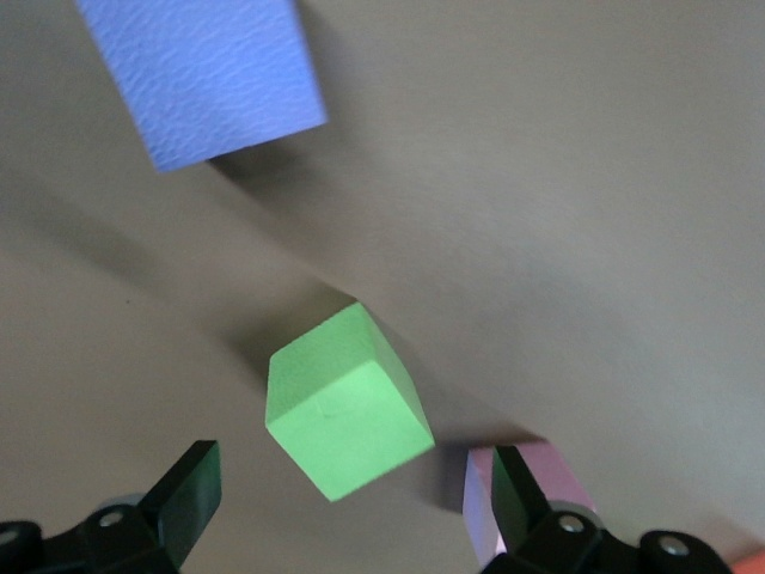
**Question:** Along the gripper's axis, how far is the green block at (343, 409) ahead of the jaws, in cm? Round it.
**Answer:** Projected onto the approach axis, the distance from the fingertips to the green block at (343, 409) comes to 5 cm.

